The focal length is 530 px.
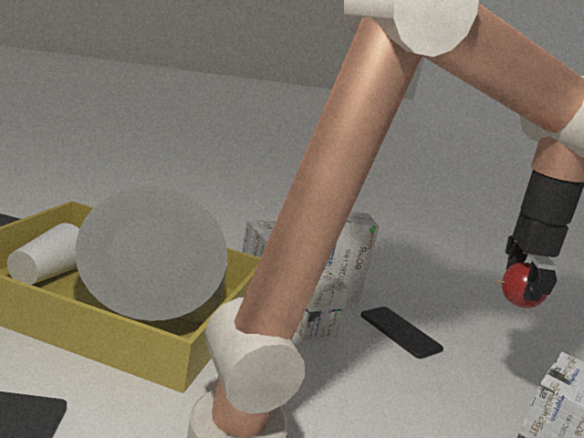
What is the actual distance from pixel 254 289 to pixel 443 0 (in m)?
0.319

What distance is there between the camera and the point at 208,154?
183.6 centimetres

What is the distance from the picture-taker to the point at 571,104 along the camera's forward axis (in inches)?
21.74

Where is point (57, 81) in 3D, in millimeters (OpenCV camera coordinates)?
(-1164, -680, 2604)

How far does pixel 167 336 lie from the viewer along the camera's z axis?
653 millimetres

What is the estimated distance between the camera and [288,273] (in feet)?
1.692

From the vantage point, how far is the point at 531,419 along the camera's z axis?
1.814 ft

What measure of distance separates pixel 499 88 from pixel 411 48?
133 mm

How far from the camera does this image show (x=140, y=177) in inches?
57.23

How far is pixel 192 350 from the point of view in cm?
66.1

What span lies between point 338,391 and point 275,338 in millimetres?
252

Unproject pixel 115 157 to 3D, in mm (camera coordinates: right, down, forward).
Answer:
(-533, -186, 1587)

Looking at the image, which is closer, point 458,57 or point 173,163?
point 458,57

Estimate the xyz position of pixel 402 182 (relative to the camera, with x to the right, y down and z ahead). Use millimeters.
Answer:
(424, -138, 2009)

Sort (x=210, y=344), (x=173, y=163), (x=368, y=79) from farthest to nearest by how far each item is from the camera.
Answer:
1. (x=173, y=163)
2. (x=210, y=344)
3. (x=368, y=79)

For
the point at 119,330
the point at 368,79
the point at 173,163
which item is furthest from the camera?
the point at 173,163

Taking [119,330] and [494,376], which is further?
[494,376]

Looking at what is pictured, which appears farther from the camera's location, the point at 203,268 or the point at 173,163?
the point at 173,163

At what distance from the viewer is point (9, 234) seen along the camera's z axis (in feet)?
2.812

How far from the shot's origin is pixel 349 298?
997 millimetres

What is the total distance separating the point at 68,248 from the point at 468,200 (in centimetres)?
150.6

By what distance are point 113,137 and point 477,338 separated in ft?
4.481

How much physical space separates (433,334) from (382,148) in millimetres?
1791
